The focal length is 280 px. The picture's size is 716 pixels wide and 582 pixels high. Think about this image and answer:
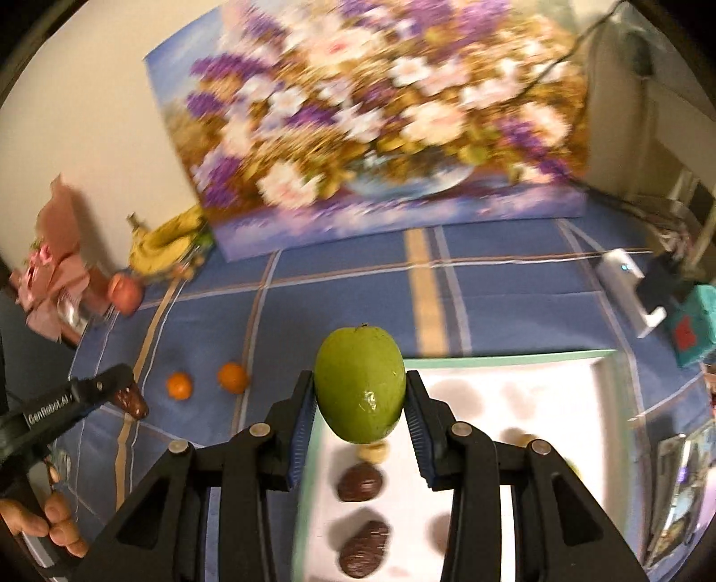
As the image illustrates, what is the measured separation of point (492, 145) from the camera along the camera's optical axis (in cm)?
26.9

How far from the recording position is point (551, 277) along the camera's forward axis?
0.270 metres

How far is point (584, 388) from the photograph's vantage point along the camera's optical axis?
193 mm

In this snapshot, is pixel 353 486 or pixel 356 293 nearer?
pixel 353 486

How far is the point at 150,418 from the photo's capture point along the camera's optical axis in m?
0.282

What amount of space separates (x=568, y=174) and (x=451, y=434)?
1.329 ft

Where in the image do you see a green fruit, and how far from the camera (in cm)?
(360,385), 9.4 cm

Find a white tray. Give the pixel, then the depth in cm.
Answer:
[537,394], 20.7 cm

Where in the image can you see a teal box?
[694, 327]

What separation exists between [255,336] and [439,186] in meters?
0.299

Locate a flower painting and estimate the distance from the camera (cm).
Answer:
[380,116], 26.4 cm

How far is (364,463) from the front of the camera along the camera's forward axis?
0.630 feet

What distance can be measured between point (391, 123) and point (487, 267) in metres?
0.206

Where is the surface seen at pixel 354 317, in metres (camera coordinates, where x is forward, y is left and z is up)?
(0.300, 0.003, -0.011)

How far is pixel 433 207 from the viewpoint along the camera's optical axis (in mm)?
339

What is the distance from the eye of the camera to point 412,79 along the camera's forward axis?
226mm

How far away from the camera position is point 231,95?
0.241m

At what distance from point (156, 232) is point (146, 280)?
9.6 cm

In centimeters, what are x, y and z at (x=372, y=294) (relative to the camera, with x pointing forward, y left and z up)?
(31.2, -1.8, 1.5)

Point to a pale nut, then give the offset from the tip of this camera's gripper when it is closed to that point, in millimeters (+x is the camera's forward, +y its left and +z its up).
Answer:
(372,452), offset (70, -12, -81)

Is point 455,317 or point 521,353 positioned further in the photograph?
point 455,317

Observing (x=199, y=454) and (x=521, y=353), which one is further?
(x=521, y=353)
